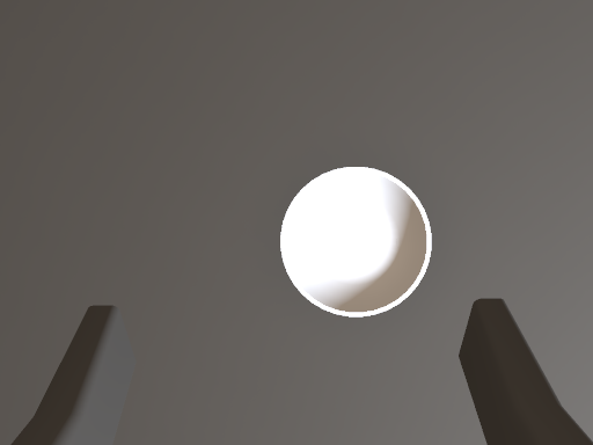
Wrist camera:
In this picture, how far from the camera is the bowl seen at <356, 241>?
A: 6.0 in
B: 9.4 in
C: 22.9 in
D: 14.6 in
D: 14.6 in

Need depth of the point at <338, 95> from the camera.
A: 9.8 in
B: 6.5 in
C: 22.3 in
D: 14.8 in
D: 14.8 in

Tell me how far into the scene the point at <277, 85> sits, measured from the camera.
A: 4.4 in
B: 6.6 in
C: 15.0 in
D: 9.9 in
C: 15.0 in

